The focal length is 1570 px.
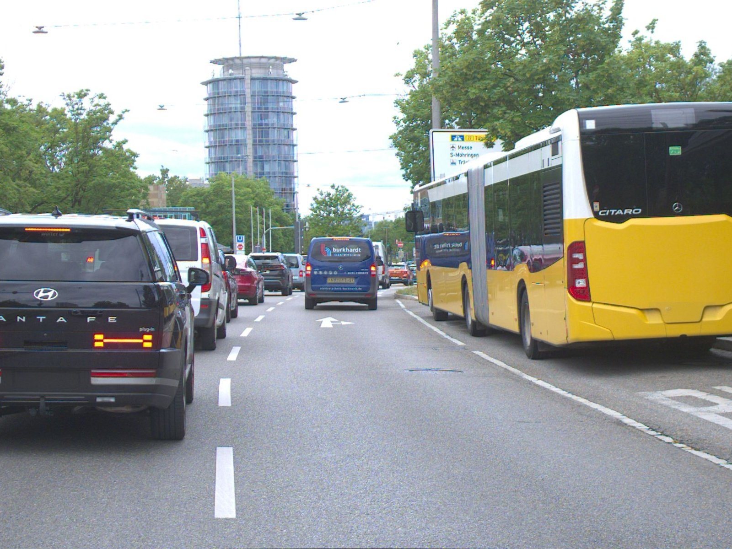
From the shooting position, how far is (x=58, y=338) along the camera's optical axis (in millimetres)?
10573

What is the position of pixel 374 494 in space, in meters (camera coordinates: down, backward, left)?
(1.37, -9.78, -0.06)

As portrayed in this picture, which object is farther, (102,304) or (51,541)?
(102,304)

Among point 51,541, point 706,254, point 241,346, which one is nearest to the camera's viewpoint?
point 51,541

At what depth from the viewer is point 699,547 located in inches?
319

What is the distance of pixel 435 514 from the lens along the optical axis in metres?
8.99

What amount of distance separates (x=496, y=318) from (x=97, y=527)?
17.6 meters

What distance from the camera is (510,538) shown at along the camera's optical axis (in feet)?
27.7

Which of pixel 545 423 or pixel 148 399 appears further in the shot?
pixel 545 423

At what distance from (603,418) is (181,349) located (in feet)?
15.5

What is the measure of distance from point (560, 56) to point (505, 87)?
1.57 metres

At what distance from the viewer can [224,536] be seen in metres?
8.36

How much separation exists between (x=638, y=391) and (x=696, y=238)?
2.31 meters

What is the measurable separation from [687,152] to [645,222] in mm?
908

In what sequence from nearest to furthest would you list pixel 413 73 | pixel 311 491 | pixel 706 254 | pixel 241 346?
pixel 311 491, pixel 706 254, pixel 241 346, pixel 413 73

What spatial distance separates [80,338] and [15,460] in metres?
1.09

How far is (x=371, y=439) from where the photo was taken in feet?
40.5

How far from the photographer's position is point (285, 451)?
11646 millimetres

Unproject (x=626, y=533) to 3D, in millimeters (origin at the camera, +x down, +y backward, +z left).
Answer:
(1385, -8461, -1400)

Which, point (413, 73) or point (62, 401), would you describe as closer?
point (62, 401)

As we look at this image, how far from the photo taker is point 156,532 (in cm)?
837

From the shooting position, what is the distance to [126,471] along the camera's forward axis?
10.6 metres

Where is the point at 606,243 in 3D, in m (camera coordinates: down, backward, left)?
(-0.35, -17.70, -2.71)
